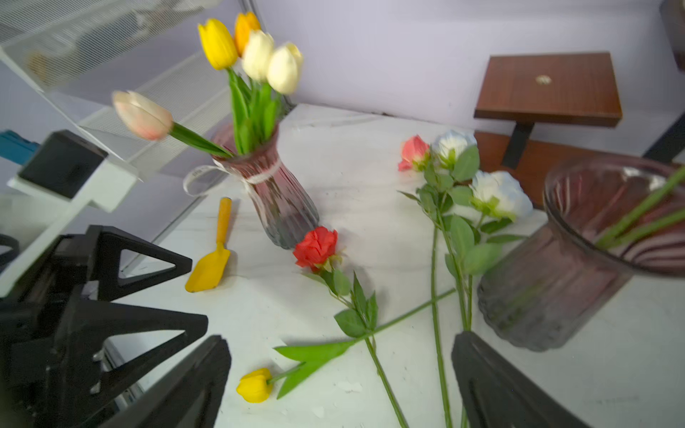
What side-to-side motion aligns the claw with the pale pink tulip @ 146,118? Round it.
18cm to the left
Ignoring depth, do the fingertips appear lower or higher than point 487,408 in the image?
higher
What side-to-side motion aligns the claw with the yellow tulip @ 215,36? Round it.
14cm to the left
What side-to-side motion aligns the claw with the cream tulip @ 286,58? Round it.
5cm to the left
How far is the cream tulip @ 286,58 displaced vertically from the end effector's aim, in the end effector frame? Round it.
11cm up
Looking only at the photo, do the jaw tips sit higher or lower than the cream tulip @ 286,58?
lower
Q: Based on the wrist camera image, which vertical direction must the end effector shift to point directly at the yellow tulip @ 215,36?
up
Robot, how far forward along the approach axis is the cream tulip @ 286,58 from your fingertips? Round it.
21cm
